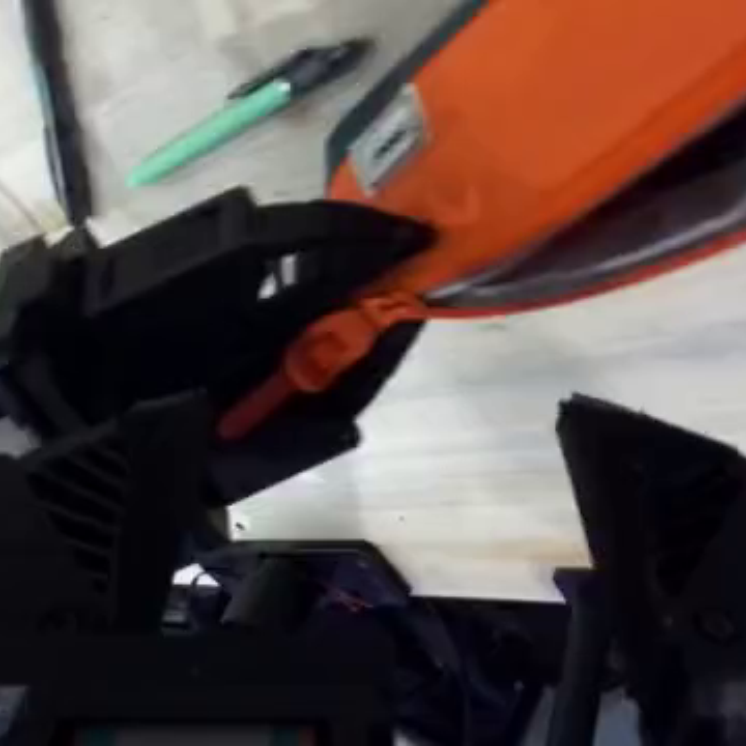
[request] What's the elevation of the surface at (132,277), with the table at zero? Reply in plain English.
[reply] Measured up from the table, the surface at (132,277) is at 13.1 centimeters.
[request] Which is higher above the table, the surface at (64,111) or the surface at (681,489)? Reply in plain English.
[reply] Of the surface at (64,111) and the surface at (681,489), the surface at (681,489) is higher.
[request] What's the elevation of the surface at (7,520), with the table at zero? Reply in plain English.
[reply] Measured up from the table, the surface at (7,520) is at 22.2 centimeters.
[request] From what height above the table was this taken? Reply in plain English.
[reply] The lens's height over the table is 25.5 centimeters.
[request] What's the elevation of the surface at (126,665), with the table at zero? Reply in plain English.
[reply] Measured up from the table, the surface at (126,665) is at 23.6 centimeters.
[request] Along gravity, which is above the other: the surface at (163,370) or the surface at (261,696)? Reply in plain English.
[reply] Of the surface at (163,370) and the surface at (261,696), the surface at (261,696) is higher.
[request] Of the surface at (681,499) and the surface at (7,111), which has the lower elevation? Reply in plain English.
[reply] Of the surface at (681,499) and the surface at (7,111), the surface at (7,111) is lower.
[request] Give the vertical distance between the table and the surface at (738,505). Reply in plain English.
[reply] The surface at (738,505) is 18.6 centimeters above the table.
